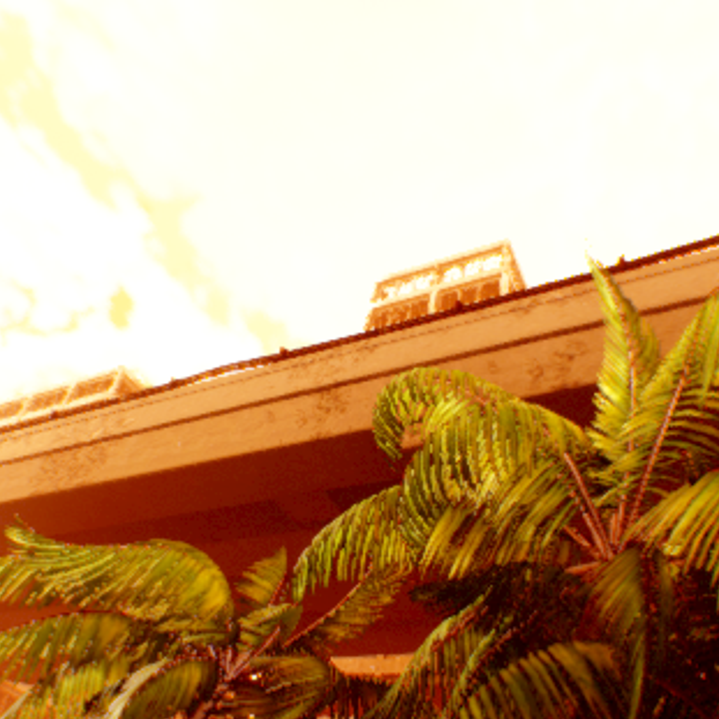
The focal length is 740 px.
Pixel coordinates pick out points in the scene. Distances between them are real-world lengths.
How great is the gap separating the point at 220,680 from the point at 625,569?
21.2 ft

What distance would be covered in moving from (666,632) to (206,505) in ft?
55.2

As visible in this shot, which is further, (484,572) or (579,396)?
(579,396)

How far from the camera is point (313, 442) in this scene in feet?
59.7

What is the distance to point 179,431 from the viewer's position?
67.9ft

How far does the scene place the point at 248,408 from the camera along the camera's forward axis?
19857 millimetres

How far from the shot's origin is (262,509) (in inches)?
878

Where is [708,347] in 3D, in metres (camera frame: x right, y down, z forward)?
(2.48, -0.06, 5.32)

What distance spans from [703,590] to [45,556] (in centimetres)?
689

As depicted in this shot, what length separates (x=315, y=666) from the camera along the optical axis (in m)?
8.86

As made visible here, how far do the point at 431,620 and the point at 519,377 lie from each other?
11.6 m

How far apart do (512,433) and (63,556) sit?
5.24 metres

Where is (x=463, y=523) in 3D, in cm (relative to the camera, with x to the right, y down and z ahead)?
(119, 191, 833)

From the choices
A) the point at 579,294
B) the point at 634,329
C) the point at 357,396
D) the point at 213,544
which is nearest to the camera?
the point at 634,329

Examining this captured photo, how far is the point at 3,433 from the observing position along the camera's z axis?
25.9m

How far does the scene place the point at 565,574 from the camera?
789 centimetres

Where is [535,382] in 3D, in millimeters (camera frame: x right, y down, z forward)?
(3792, 566, 16043)

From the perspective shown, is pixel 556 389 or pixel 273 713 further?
pixel 556 389

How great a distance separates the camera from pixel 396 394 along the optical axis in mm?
7786

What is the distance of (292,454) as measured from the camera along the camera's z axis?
1865 centimetres

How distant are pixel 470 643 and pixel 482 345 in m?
9.21

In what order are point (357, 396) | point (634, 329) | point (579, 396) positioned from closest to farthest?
point (634, 329) → point (579, 396) → point (357, 396)
